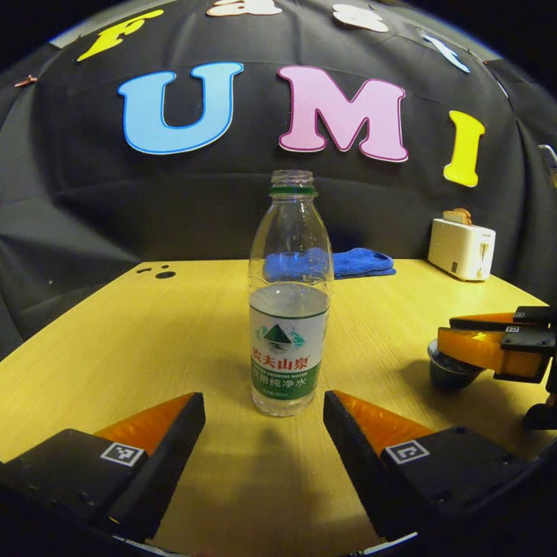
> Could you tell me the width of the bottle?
0.055 meters
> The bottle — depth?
0.147 meters
